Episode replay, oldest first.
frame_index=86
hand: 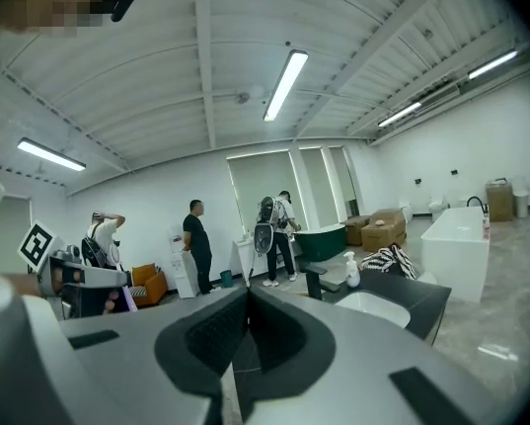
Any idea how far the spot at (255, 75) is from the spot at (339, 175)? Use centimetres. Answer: 325
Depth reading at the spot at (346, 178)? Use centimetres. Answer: 394
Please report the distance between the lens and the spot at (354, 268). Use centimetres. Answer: 62
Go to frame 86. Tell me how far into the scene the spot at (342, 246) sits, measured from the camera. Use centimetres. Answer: 290
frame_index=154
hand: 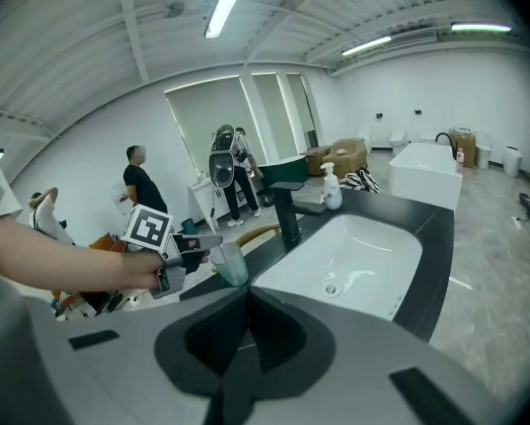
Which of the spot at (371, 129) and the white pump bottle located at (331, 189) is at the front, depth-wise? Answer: white pump bottle located at (331, 189)
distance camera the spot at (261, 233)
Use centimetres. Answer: 72
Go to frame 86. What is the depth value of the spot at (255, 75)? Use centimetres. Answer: 149
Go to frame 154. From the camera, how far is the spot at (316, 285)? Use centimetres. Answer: 39
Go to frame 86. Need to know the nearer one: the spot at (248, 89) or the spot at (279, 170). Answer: spot at (248, 89)
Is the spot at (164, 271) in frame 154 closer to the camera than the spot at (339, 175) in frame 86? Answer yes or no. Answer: yes
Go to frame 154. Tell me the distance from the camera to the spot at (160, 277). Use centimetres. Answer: 21
